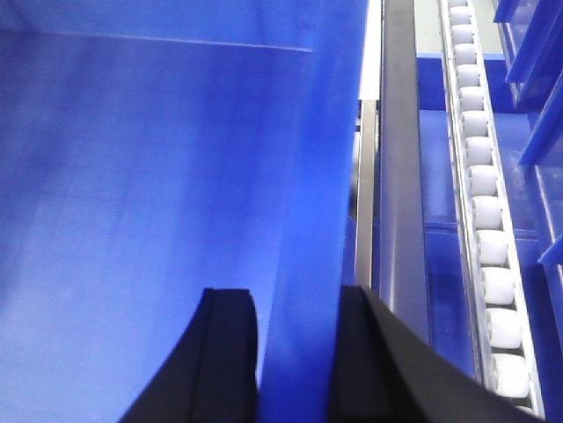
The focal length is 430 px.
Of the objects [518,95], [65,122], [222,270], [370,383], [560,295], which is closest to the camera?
[370,383]

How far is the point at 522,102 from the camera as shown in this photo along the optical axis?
0.454 meters

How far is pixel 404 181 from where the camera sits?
1.311 feet

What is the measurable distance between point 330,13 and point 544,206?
0.352 meters

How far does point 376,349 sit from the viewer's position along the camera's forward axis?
0.088m

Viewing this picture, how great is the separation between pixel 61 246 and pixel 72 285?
29 mm

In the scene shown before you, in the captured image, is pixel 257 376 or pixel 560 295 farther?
pixel 560 295

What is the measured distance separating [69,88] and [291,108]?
0.540 feet

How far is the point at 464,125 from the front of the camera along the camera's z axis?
485 millimetres

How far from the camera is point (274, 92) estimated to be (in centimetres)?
31.3

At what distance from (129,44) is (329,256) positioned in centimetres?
30.2

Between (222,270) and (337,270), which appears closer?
(337,270)

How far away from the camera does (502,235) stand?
39.4cm

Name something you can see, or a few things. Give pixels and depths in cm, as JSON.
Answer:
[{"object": "blue bin", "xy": [308, 220], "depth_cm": 10.5}]

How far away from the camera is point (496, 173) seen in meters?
0.439

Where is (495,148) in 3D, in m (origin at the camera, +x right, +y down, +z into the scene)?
(0.223, -0.050, 0.457)

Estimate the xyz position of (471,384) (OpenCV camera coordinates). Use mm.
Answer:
(31, 30, 71)

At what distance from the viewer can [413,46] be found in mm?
499
